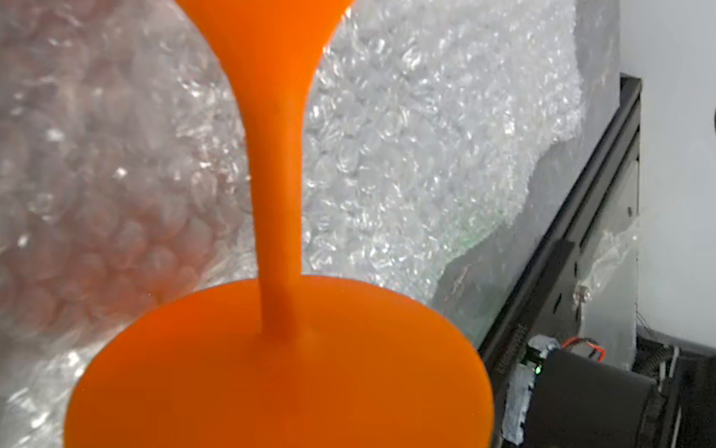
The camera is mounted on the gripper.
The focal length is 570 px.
Would point (430, 148) be farther from the viewpoint than point (673, 416)? Reply YES or NO.
NO
Is point (509, 376) farther from the camera than point (71, 132), or is it the other way around?
point (509, 376)
What distance separates point (90, 250) from point (290, 134)? Answer in millimetres. No need to be exact. Leave out the unit.
52
Less than 200 millimeters from the camera: is that where point (90, 250) is? Reply YES or NO.
YES
Distance from camera to point (290, 134): does it exceed 100 millimeters? Reply YES or NO.
NO
